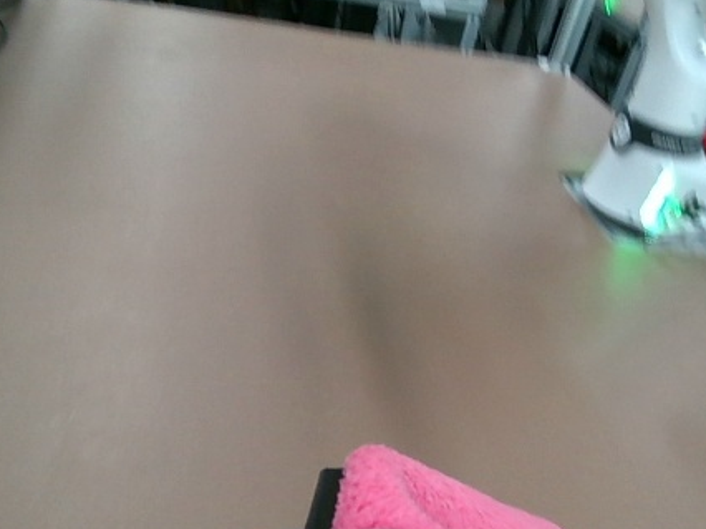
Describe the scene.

A large, mostly bare tan tabletop fills the view, with a fuzzy item and a dark edge beside it at the bottom. The base of a white robot arm with a glowing light stands at the upper right. Dark, cluttered equipment and metal framing are visible beyond the table.

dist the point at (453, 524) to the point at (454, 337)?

0.519 meters.

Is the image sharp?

No, it's rather blurry.

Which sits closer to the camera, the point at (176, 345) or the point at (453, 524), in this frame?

The point at (453, 524).

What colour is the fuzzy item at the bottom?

It is bright pink.

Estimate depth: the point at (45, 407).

0.503 meters.

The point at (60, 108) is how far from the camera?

0.914 meters.

